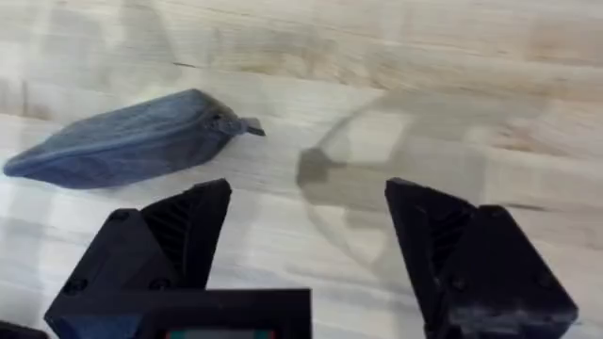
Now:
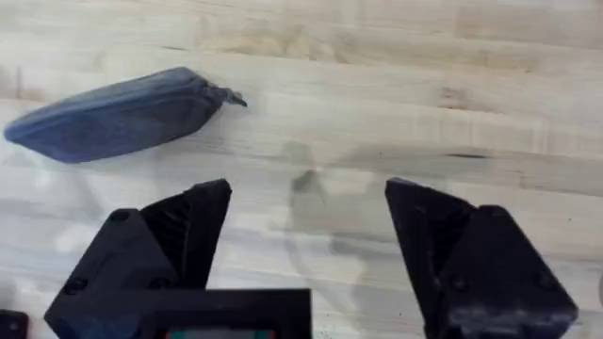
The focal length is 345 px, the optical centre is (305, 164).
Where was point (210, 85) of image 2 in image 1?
[223, 115]
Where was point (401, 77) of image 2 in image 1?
[450, 108]
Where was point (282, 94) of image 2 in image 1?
[305, 123]
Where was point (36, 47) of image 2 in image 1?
[39, 59]
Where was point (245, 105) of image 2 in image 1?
[263, 135]
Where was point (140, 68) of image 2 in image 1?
[148, 86]
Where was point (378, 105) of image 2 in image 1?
[418, 141]
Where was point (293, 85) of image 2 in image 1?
[318, 112]
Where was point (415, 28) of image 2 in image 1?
[472, 47]
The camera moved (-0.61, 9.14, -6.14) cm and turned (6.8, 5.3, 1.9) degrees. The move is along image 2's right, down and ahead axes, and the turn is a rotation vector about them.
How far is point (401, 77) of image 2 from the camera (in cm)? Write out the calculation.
Same point in image 1: (450, 108)
Lens distortion: small
Corrected for the turn = (450, 108) rotated by (-6.8, -5.3, -1.9) degrees = (411, 147)
Disparity in y = 147 - 77 = 70 px
Pixels from centre = 147 - 164 = -17 px
Depth = (focal length * move down - pixels from centre * move ahead) / disparity = (345 * 9.14 - (-17) * (-6.14)) / 70 = (3153.3 - 104.38) / 70 = 3048.92 / 70 = 43.6 cm
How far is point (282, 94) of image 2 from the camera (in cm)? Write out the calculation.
Same point in image 1: (305, 123)
Lens distortion: small
Corrected for the turn = (305, 123) rotated by (-6.8, -5.3, -1.9) degrees = (272, 165)
Disparity in y = 165 - 94 = 71 px
Pixels from centre = 165 - 164 = 1 px
Depth = (focal length * move down - pixels from centre * move ahead) / disparity = (345 * 9.14 - 1 * (-6.14)) / 71 = (3153.3 - (-6.14)) / 71 = 3159.44 / 71 = 44.5 cm
